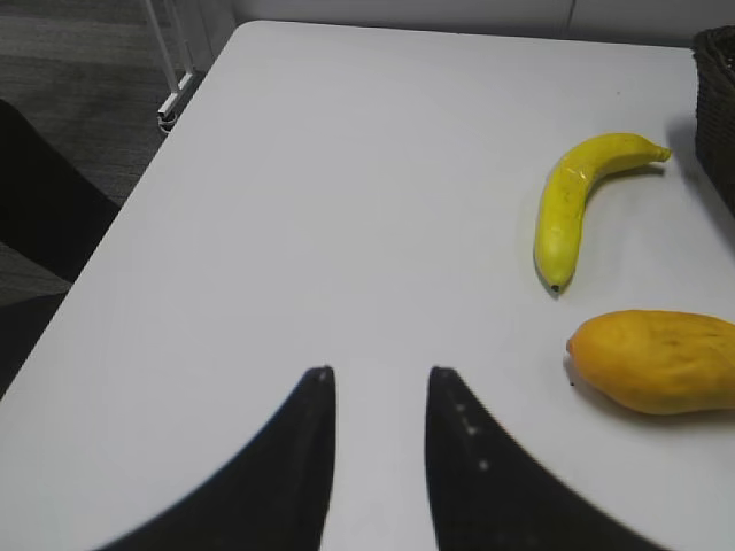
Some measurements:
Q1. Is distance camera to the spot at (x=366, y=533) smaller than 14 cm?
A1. No

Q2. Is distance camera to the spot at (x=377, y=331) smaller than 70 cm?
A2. Yes

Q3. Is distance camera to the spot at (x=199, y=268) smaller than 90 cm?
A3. Yes

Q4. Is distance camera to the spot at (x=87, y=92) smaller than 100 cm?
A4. No

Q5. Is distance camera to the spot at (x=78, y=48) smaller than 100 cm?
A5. No

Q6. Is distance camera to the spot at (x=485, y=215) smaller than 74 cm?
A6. Yes

